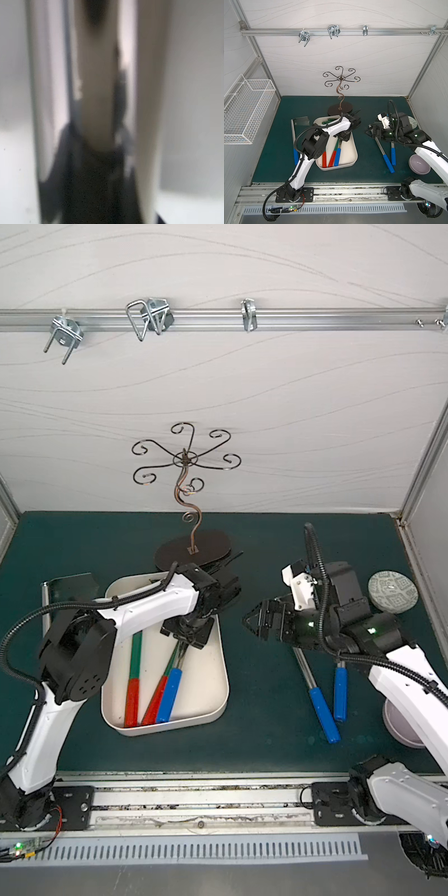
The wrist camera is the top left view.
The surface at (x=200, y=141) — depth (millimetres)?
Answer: 97
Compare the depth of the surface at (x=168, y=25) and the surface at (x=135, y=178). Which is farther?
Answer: surface at (x=135, y=178)
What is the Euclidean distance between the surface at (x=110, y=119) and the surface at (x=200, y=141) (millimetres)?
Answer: 33
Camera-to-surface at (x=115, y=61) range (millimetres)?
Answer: 80
